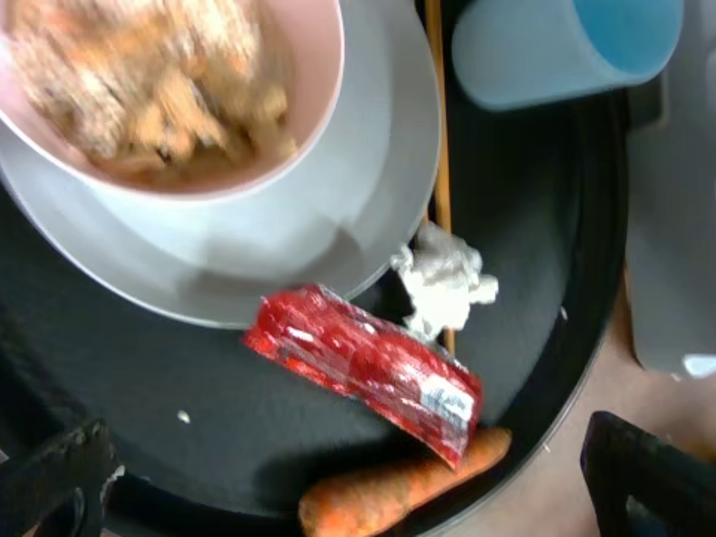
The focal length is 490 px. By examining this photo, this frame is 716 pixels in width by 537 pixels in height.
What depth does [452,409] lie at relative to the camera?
24.6cm

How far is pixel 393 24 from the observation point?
24.5cm

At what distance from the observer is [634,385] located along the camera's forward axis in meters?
0.356

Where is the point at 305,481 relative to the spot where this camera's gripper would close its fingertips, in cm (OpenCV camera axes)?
(-2.3, 6.8, 13.5)

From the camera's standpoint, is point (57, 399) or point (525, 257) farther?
point (525, 257)

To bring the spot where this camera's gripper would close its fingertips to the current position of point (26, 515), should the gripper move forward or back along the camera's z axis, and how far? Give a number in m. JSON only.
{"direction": "back", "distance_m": 0.025}

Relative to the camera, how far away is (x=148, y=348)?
198mm

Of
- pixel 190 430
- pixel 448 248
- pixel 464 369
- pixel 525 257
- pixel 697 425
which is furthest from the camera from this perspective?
pixel 697 425

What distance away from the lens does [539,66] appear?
21.8cm

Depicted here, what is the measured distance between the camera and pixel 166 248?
20.0 cm

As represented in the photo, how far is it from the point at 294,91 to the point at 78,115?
7.7 centimetres

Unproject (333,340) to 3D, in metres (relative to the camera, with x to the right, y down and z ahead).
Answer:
(-0.010, 0.030, 0.203)

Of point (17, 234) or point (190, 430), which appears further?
point (190, 430)

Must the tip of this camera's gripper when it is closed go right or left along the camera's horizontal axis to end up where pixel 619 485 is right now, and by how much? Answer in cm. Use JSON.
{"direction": "right", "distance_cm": 4.8}

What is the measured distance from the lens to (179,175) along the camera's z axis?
17.3 centimetres

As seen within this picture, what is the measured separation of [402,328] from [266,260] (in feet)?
0.232

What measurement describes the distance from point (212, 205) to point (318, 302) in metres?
0.063

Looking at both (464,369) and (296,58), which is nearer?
(296,58)

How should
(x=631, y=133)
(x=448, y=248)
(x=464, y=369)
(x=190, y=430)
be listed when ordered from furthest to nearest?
1. (x=631, y=133)
2. (x=464, y=369)
3. (x=448, y=248)
4. (x=190, y=430)

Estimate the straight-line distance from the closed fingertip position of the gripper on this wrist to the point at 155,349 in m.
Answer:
0.133

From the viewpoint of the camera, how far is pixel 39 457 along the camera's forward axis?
0.241 ft

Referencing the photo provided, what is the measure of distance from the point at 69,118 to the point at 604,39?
9.18 inches

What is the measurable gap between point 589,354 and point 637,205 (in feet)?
0.375

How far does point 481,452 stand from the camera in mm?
259

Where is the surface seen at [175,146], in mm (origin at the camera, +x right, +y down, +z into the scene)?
(-65, -43, 172)

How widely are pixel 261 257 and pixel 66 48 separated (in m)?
0.106

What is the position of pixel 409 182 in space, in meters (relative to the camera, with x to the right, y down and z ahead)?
(0.026, -0.044, 0.249)
